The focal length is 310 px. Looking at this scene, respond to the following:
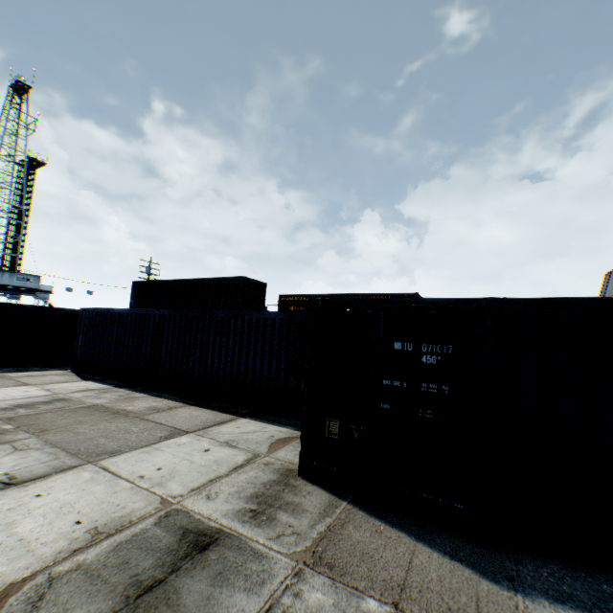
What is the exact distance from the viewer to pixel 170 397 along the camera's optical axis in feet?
33.4

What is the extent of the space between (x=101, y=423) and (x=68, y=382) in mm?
6168

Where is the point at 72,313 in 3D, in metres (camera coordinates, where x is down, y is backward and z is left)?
(0.40, -17.19, 13.13)

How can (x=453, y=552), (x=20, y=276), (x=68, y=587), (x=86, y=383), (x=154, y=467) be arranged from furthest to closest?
(x=20, y=276) > (x=86, y=383) > (x=154, y=467) > (x=453, y=552) > (x=68, y=587)

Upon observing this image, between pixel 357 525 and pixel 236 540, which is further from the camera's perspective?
pixel 357 525

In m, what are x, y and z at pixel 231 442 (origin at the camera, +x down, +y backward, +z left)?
(2.88, -6.51, 1.60)

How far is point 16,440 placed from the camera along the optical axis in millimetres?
5867

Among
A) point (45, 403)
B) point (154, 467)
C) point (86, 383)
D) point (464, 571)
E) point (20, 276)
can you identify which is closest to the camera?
point (464, 571)

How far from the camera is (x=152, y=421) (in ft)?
24.7

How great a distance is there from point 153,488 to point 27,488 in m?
1.65

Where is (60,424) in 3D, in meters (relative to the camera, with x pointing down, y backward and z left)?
(2.66, -6.89, 5.52)

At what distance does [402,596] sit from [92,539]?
325 centimetres

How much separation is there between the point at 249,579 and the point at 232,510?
3.95 ft

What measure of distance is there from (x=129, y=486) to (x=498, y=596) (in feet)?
15.3

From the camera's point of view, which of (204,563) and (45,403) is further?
(45,403)

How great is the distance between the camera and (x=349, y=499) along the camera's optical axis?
449cm

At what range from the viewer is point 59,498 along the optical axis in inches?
159

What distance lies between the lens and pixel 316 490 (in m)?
4.68

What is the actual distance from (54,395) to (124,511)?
26.2 feet

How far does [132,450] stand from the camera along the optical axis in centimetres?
573

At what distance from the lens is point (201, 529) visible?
361cm

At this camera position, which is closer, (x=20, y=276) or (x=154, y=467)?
(x=154, y=467)

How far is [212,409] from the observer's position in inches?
357
